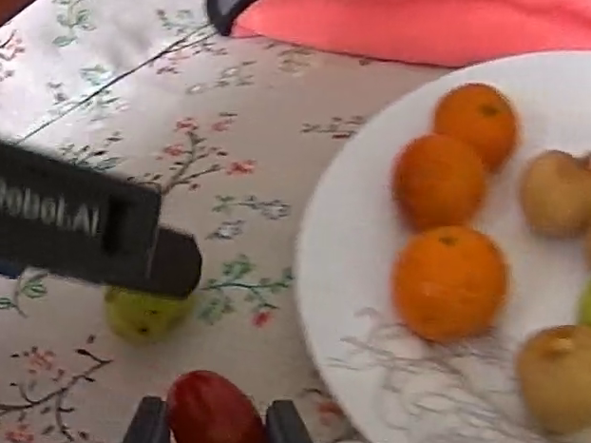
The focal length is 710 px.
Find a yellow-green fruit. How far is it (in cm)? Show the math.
Position in the image: (143, 317)
Opposite edges: (104, 313), (185, 318)
Size in the image = √((185 - 104)² + (318 - 313)²) = 81 px
Physical size ≈ 2.6 cm
Depth = focal length × physical size / size in the image = 710 × 2.6 / 81 = 22.8 cm
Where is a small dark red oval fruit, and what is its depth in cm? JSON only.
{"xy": [215, 429], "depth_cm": 12.6}
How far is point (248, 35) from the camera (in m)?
0.360
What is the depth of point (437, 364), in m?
0.189
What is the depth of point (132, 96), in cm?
34.9
